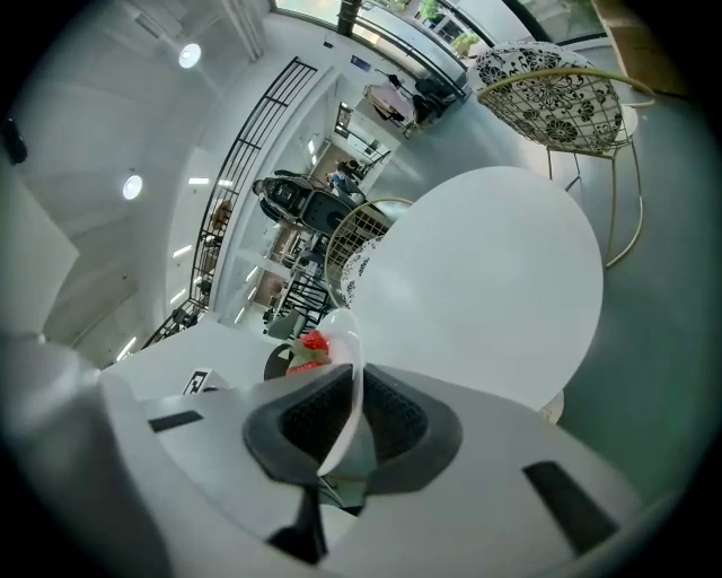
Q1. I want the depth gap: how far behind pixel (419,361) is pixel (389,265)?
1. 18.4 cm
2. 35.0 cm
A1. 1

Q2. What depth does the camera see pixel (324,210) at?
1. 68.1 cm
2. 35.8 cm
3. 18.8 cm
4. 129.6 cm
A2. 4

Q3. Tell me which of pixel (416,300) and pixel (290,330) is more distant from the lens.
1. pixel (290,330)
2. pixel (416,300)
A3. 1

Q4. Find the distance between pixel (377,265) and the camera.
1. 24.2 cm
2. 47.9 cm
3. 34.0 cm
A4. 2

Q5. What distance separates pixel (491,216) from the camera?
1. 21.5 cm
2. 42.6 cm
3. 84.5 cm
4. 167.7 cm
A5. 1

